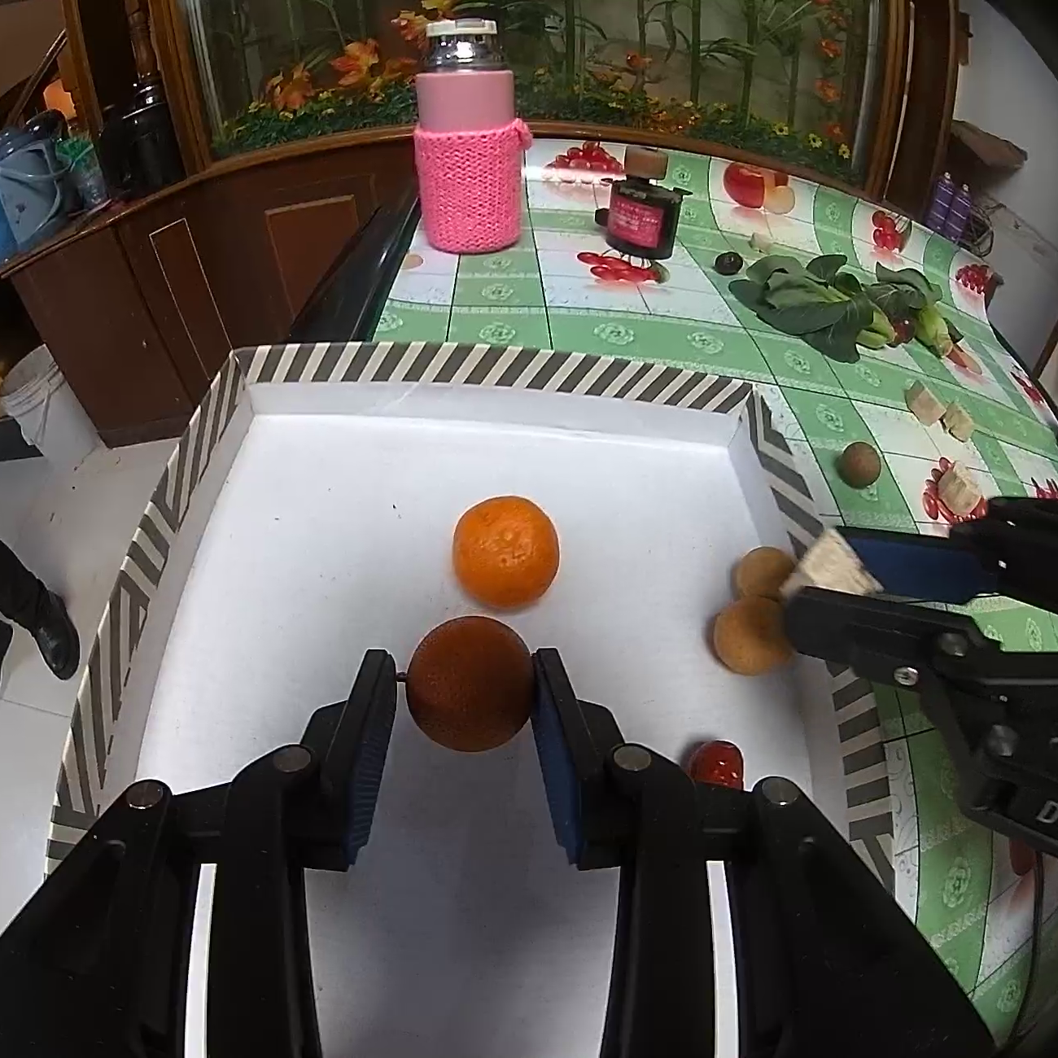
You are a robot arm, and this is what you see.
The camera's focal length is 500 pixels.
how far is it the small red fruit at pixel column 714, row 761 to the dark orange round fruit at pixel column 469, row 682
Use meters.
0.079
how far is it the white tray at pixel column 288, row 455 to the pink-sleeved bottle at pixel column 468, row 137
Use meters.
0.249
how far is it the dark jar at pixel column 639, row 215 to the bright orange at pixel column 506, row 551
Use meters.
0.320
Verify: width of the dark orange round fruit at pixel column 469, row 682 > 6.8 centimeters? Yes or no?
No
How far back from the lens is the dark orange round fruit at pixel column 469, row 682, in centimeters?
10.1
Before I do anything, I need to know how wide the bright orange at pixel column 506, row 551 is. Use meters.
0.032
